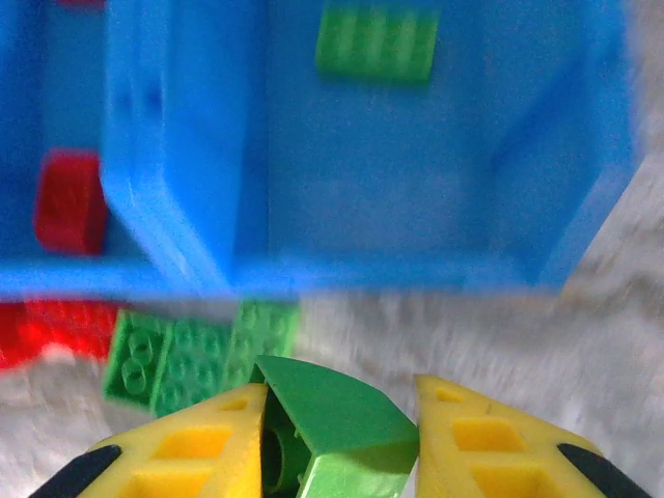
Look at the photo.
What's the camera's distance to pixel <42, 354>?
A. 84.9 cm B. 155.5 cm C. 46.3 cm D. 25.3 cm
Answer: D
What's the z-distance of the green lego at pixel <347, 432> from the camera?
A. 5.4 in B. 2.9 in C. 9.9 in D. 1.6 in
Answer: B
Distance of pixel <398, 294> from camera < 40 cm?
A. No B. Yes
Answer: B
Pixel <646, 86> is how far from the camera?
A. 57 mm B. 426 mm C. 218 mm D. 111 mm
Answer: C
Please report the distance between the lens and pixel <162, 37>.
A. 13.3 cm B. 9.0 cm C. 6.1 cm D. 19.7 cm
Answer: A
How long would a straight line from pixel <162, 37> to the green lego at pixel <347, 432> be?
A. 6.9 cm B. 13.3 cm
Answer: B
